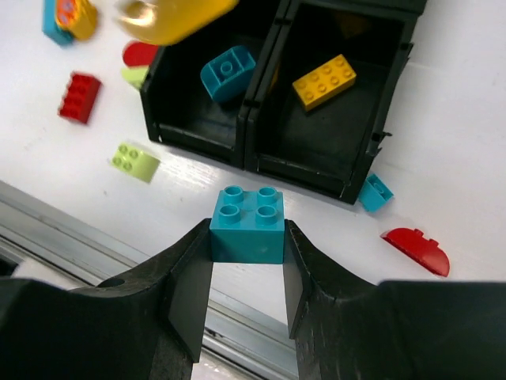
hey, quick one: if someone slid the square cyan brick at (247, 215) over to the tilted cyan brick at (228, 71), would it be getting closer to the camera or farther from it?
farther

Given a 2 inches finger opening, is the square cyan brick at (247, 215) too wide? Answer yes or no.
no

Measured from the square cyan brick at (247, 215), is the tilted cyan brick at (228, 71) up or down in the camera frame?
up

